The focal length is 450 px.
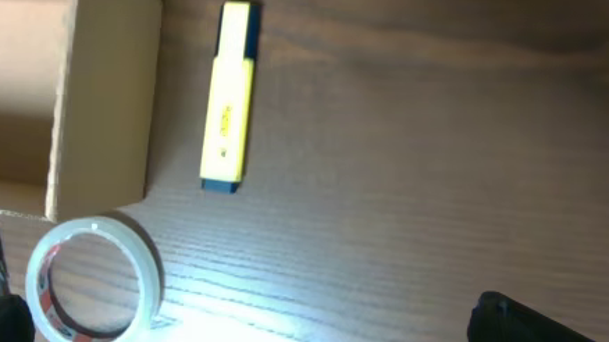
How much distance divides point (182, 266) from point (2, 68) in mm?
191

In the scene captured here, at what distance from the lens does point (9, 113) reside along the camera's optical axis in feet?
0.965

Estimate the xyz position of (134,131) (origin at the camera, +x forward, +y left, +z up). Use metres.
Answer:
(0.265, 0.104, 0.024)

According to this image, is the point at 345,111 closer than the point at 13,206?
No

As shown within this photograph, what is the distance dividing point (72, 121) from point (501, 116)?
0.232 meters

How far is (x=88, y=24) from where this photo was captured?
19.9 cm

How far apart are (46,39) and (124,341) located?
213 mm

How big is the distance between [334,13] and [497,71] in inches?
3.91

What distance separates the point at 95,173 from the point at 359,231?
0.516 feet

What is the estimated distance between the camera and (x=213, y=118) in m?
0.273

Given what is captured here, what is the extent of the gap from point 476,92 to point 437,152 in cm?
4.0

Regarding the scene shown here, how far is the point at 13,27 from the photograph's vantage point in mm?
292

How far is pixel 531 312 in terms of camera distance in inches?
3.56

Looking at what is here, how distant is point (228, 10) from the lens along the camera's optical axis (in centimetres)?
27.0

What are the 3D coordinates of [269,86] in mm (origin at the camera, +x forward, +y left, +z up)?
(281, 23, 53)

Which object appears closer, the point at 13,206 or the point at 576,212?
the point at 13,206

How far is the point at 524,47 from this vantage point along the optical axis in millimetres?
270

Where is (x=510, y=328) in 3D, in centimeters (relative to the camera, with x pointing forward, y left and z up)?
(8.7, -3.7, -2.9)

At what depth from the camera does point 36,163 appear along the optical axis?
294 mm

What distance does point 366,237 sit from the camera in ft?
0.923

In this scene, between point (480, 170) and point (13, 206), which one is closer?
point (13, 206)
